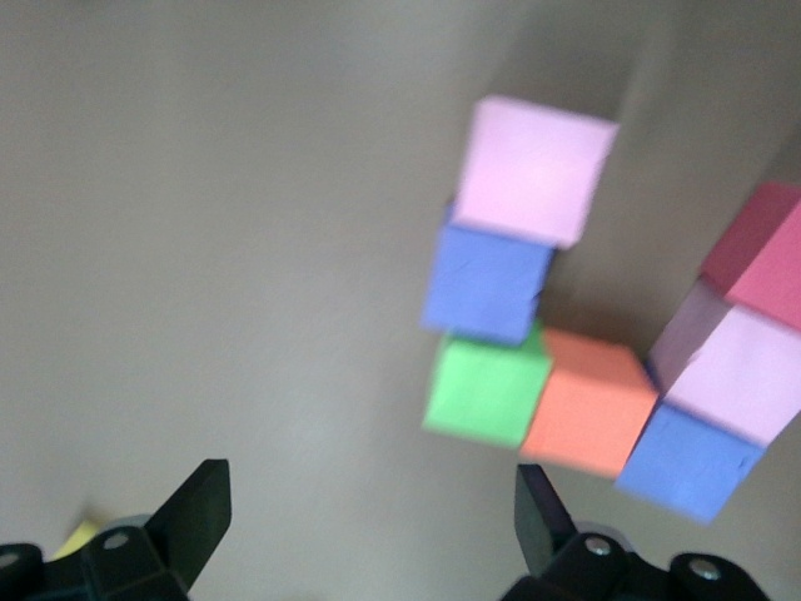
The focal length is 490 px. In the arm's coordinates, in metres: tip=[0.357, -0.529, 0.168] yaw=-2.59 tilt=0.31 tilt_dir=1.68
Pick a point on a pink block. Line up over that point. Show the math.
Pink block: pixel (535, 157)
Going straight down, the gripper lands at: (423, 303)
Gap right in the picture ≈ 0.061 m
Gap up in the picture ≈ 0.099 m
Picture right, in the arm's axes = (cos(yaw), sin(yaw)) = (cos(-2.59), sin(-2.59)) = (-0.852, -0.524)
Picture up, in the arm's axes = (-sin(yaw), cos(yaw)) = (0.524, -0.852)
Move = gap right · picture right + gap up · picture up = 0.061 · (-0.852, -0.524) + 0.099 · (0.524, -0.852) = (0.000, -0.116) m
Goal = tip + move = (0.357, -0.529) + (0.000, -0.116) = (0.357, -0.645) m
Distance to move = √(0.000² + (-0.116)²) = 0.116 m
Lined up before moving (within 0.02 m)? 0.116 ≥ 0.02, so no
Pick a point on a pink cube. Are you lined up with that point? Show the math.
Pink cube: pixel (752, 266)
Going straight down, the gripper lands at: (423, 303)
Gap right in the picture ≈ 0.172 m
Gap up in the picture ≈ 0.045 m
Picture right, in the arm's axes = (cos(yaw), sin(yaw)) = (cos(-2.59), sin(-2.59)) = (-0.852, -0.524)
Picture up, in the arm's axes = (-sin(yaw), cos(yaw)) = (0.524, -0.852)
Move = gap right · picture right + gap up · picture up = 0.172 · (-0.852, -0.524) + 0.045 · (0.524, -0.852) = (-0.123, -0.128) m
Goal = tip + move = (0.357, -0.529) + (-0.123, -0.128) = (0.234, -0.657) m
Distance to move = √((-0.123)² + (-0.128)²) = 0.178 m
Lined up (within 0.02 m)? 0.178 ≥ 0.02, so no
